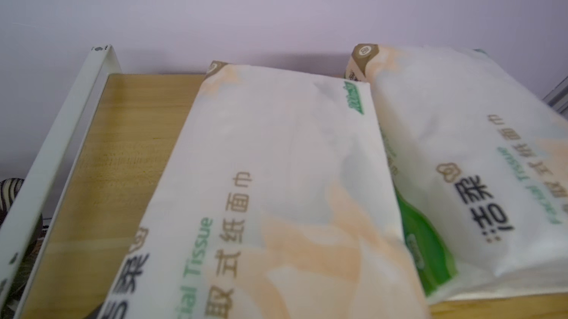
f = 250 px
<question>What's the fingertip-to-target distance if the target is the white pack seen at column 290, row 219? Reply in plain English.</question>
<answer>The straight-line distance between the gripper tips and the white pack seen at column 290, row 219 is 0.04m.</answer>
